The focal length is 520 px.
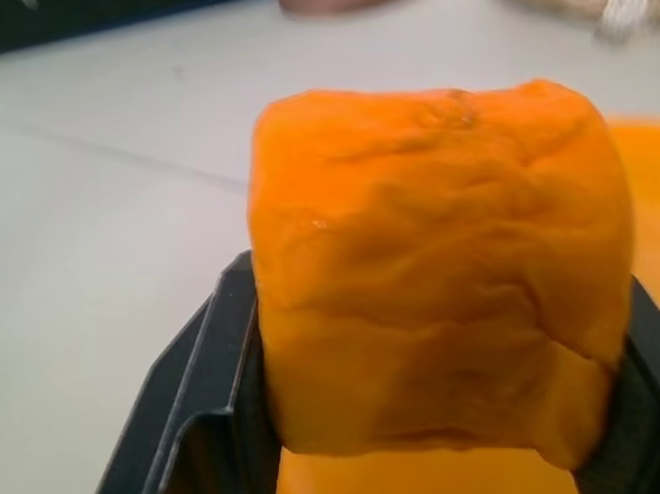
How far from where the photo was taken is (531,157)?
63 mm

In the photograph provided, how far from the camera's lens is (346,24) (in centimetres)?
38.4

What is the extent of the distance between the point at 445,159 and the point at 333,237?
0.02 m

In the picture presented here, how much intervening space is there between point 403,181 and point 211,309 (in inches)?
1.22

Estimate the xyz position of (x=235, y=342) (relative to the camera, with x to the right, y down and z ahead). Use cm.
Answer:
(-1.2, 1.2, 6.4)

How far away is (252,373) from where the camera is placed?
2.45 inches

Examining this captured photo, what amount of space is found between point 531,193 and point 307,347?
32mm

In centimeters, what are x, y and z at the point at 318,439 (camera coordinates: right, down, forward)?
(-0.1, 2.5, 6.7)

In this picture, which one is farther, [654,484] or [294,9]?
[294,9]

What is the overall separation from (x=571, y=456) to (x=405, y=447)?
21 millimetres

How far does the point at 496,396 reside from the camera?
64 mm

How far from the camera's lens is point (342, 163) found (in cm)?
6.2

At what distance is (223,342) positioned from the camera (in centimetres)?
6.4

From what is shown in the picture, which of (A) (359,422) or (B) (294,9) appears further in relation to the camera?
(B) (294,9)

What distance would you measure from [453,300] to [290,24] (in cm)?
40.0

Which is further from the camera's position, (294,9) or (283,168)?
(294,9)

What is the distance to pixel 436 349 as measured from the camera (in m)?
0.06

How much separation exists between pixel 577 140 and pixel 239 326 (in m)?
0.05

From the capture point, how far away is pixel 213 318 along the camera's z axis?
6.8 centimetres

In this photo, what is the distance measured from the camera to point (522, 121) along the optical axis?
6.5 centimetres

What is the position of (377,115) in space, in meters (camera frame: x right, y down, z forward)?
(0.006, -0.017, 0.067)
